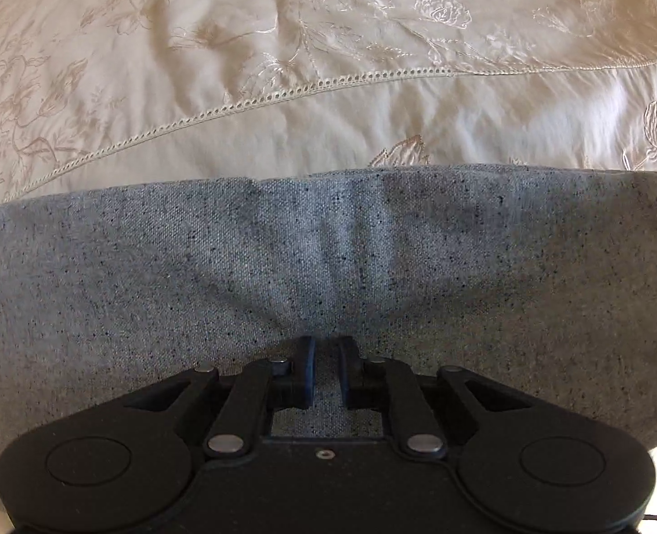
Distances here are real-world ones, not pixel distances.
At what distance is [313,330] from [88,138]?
200 mm

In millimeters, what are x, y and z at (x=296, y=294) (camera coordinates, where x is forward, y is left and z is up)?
(134, 13, -11)

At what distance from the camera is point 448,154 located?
165 millimetres

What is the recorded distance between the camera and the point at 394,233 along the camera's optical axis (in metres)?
0.13

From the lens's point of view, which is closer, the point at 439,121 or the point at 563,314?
the point at 563,314

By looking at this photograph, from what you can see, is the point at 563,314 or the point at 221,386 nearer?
the point at 221,386

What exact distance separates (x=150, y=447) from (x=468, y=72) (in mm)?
246

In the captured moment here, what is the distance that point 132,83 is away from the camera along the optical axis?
7.28 inches

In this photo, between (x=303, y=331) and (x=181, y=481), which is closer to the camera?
(x=181, y=481)

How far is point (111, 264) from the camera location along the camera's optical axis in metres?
0.13

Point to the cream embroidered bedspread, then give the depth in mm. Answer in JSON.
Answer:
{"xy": [278, 61], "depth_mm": 183}

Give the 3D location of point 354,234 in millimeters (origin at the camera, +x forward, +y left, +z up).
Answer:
(133, -10, 13)

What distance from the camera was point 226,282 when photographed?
13.3 cm

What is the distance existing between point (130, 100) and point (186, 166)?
0.08 metres

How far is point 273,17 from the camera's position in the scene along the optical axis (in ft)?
0.64

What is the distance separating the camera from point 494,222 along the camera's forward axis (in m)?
0.13

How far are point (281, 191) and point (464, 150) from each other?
0.342 ft

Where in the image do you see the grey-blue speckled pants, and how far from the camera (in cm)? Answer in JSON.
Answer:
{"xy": [324, 260], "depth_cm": 13.3}

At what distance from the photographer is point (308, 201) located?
133mm
